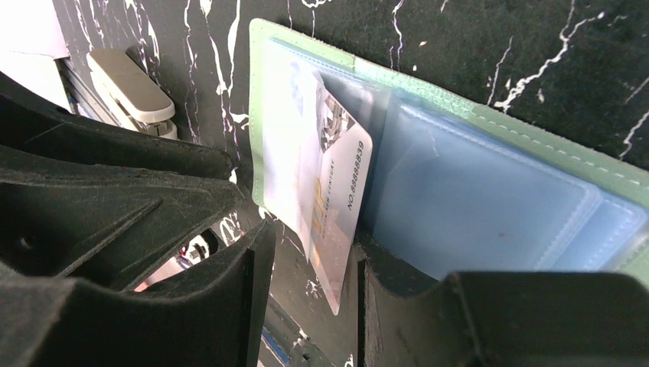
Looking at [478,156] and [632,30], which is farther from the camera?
[478,156]

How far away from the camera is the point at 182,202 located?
5.69 inches

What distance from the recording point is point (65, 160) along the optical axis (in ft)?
0.499

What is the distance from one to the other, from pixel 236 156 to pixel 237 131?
1.8 cm

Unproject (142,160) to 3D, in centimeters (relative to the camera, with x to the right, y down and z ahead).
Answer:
(-9.1, -1.3, 16.5)

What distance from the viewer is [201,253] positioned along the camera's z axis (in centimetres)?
32.6

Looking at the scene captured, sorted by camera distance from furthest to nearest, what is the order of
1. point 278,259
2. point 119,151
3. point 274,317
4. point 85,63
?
point 85,63, point 274,317, point 278,259, point 119,151

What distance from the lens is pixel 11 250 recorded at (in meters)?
0.115

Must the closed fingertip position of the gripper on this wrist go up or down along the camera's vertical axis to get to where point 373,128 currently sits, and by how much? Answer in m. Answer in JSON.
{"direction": "up", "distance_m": 0.039}

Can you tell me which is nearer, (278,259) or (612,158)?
(612,158)

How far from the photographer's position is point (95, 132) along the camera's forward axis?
15.3 cm

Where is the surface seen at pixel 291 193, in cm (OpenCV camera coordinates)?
(-1.8, 0.4, 17.5)

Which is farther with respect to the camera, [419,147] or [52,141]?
[52,141]

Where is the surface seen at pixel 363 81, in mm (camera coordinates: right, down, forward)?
(14, -37, 118)

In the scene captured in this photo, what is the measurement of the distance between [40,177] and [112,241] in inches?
1.48

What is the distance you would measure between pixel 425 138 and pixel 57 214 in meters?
0.138

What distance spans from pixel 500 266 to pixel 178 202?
12.6cm

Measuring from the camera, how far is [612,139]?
77 mm

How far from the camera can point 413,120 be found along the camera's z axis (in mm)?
108

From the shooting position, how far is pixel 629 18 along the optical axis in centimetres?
6.9

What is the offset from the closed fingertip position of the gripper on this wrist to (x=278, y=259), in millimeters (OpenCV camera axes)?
(-23, 31, 72)

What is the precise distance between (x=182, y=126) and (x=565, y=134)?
243 mm

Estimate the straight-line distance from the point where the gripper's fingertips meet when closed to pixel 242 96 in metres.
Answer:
0.082

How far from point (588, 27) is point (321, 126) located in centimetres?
8.5

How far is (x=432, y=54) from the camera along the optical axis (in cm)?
10.0

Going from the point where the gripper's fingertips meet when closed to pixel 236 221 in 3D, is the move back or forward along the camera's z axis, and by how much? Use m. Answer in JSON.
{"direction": "forward", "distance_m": 0.098}

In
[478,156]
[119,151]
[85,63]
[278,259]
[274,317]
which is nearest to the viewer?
[478,156]
